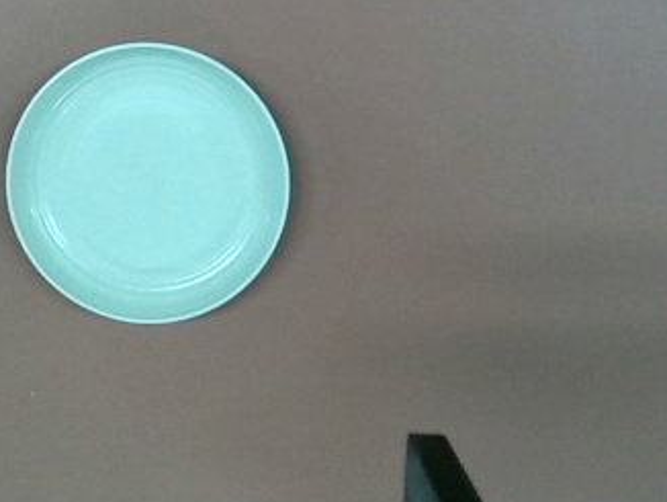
| point (248, 470) depth estimate | 0.627m. |
| estimated depth of point (136, 234) | 0.567m. |
| distance camera to point (395, 72) | 0.561m. |
| depth of point (281, 216) | 0.555m. |
| more distant: point (445, 421) or point (179, 33) | Point (445, 421). |
